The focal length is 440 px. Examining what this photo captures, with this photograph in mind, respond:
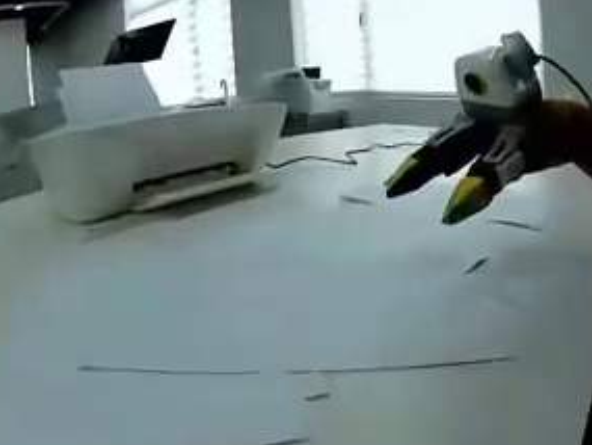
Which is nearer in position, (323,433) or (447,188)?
(323,433)

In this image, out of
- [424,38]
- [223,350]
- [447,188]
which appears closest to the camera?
[223,350]

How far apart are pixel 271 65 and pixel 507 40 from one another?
312.0 cm

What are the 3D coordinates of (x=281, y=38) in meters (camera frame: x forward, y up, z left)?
(3.127, 1.404, 0.095)

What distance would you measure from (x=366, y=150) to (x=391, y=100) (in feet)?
5.72

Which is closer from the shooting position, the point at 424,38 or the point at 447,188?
the point at 447,188

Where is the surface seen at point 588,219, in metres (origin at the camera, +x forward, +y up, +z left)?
(0.540, 0.018, -0.431)

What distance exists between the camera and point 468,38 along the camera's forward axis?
92.50 inches

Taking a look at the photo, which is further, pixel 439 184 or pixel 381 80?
pixel 381 80

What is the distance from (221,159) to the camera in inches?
31.81

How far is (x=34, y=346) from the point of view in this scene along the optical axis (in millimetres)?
280

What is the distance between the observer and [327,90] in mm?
2764

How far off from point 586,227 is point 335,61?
2734 millimetres

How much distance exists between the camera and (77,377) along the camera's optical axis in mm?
244

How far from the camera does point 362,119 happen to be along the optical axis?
9.578 ft

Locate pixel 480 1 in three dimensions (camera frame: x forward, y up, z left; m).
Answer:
(2.225, 1.356, -1.109)

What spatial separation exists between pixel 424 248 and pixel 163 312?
270 millimetres

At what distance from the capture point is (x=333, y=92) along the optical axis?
301.0 centimetres

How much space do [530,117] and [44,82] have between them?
7005 mm

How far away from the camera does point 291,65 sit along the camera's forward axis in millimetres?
3135

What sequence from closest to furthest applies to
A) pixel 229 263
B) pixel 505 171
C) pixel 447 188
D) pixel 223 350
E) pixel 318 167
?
1. pixel 223 350
2. pixel 505 171
3. pixel 229 263
4. pixel 447 188
5. pixel 318 167

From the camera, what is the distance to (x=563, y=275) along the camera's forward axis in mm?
363

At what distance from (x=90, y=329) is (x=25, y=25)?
21.307ft
